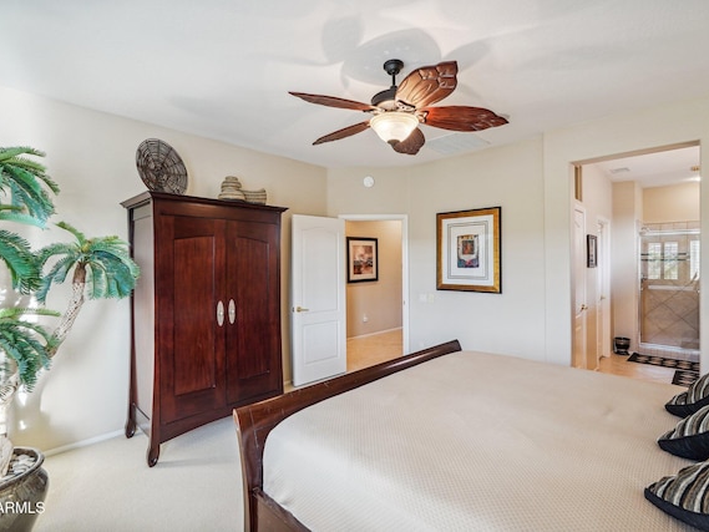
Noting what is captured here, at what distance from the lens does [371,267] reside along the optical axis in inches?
269

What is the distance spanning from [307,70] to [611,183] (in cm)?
503

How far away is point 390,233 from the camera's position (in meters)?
7.24

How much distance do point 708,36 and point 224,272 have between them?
3.38 meters

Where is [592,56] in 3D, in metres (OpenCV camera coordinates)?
(1.41, -1.24, 2.13)

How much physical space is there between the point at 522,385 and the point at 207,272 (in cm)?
232

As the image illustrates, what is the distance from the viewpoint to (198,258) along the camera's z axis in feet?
9.02

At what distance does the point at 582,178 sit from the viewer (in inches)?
160

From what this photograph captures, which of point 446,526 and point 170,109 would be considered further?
point 170,109

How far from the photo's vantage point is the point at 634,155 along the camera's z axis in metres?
3.00

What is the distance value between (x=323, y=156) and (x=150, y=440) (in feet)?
10.1

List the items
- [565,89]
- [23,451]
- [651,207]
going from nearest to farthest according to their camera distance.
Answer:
[23,451], [565,89], [651,207]

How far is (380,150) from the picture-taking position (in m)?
3.83

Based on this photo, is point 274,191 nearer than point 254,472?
No

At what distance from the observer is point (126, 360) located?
117 inches

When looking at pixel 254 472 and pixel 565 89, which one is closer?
pixel 254 472

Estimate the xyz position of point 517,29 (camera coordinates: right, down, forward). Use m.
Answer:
(0.85, -1.23, 1.87)

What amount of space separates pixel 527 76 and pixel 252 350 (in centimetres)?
291

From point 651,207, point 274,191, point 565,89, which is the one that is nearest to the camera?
point 565,89

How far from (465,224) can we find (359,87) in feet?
7.06

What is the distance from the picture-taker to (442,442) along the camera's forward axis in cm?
139

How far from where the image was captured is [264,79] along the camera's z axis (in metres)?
2.34

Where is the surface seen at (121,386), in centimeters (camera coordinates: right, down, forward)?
(-191, 99, 294)
